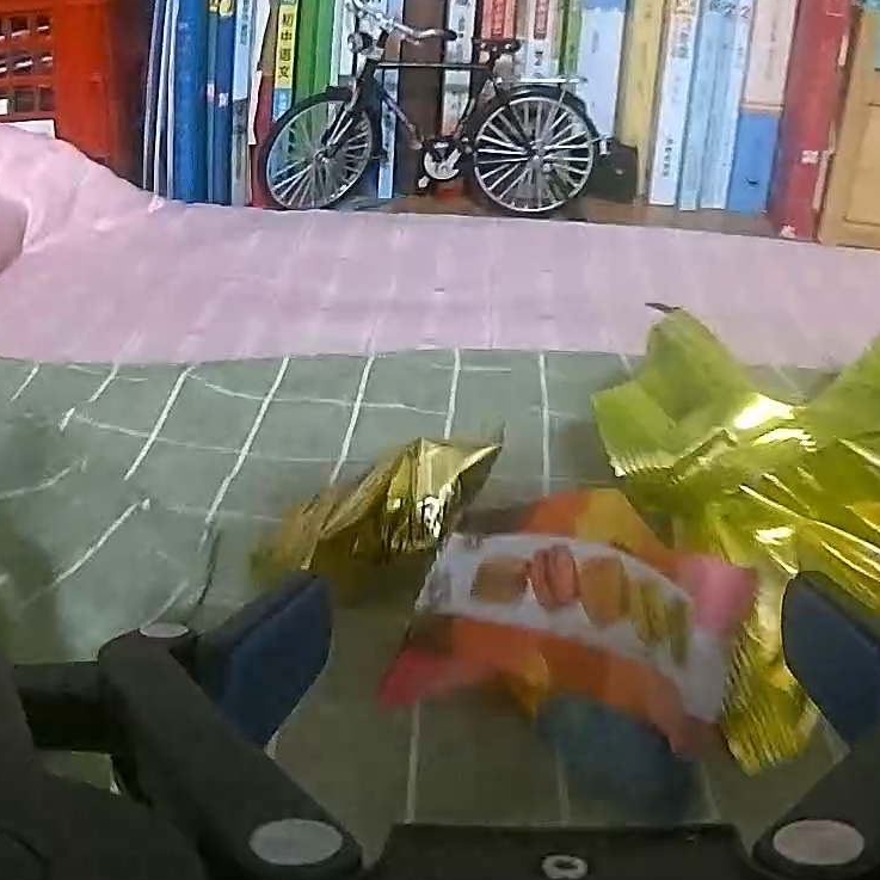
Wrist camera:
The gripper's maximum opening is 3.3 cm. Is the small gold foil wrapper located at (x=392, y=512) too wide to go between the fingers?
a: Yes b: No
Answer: b
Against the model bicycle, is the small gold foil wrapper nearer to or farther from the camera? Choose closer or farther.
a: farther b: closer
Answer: b
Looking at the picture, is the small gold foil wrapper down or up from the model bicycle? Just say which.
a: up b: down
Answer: b
